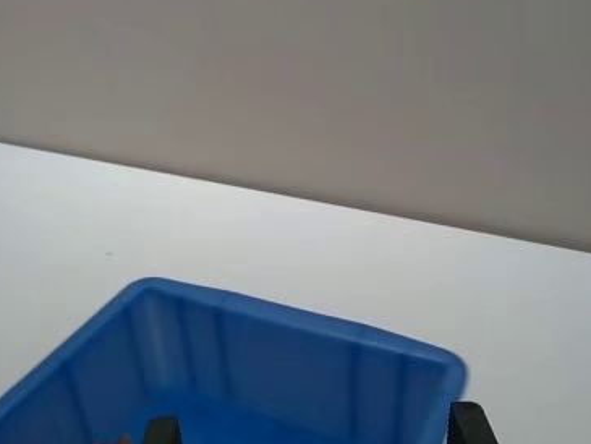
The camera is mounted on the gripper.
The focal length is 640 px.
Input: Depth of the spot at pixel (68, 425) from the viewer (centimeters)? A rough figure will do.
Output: 29
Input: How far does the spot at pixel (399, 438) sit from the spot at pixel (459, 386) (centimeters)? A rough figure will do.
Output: 6
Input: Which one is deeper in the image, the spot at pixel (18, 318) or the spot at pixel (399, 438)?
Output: spot at pixel (18, 318)
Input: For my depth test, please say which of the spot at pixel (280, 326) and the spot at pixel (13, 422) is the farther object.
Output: spot at pixel (280, 326)
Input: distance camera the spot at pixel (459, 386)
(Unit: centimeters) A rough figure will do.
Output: 27
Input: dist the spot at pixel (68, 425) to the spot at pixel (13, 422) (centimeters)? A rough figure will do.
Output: 3
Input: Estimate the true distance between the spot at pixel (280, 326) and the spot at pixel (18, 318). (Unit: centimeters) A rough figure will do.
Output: 22
